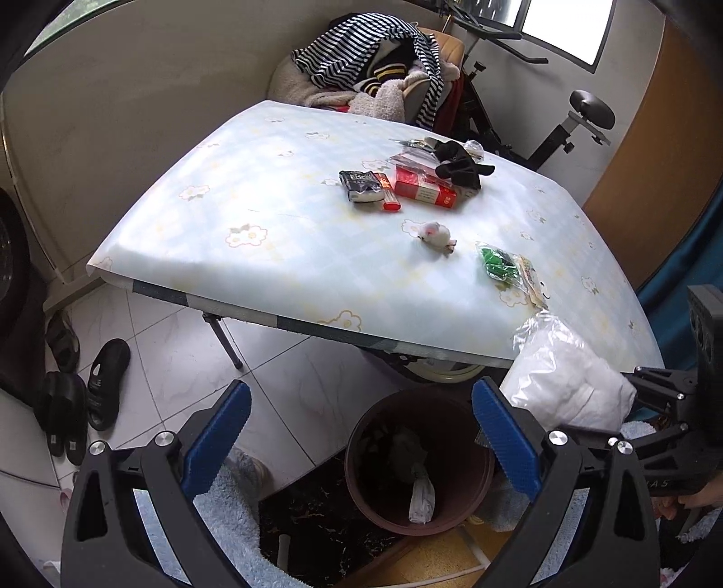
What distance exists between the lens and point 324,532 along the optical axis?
471 millimetres

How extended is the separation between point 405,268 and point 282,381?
0.526 metres

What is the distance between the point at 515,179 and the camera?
506 mm

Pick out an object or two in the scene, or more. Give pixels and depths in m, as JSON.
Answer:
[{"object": "dark packet", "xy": [360, 184], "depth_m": 0.325}, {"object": "red lighter", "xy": [388, 193], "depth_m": 0.345}, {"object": "floor", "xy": [289, 389], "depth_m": 0.670}, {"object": "small white wad", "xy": [435, 234], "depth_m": 0.293}, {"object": "red box", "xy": [428, 192], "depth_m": 0.352}, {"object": "black glove", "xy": [458, 163], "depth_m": 0.356}]

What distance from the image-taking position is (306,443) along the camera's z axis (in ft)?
1.969

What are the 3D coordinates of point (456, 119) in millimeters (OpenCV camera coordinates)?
(432, -805, 993)

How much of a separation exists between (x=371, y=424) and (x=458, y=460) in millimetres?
214

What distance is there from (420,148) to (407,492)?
67.5 cm

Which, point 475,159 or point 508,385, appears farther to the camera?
point 475,159

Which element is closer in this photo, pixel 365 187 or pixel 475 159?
pixel 365 187

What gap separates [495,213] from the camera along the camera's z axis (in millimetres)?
388

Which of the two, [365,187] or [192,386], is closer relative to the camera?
[365,187]

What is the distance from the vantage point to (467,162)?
1.179ft

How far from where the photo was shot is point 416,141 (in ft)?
1.538

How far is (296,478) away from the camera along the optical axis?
544mm

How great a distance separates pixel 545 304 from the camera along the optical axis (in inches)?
11.32

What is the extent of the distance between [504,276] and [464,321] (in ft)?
0.283

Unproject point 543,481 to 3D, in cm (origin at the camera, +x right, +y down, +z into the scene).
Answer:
(4.9, 4.8, 5.1)
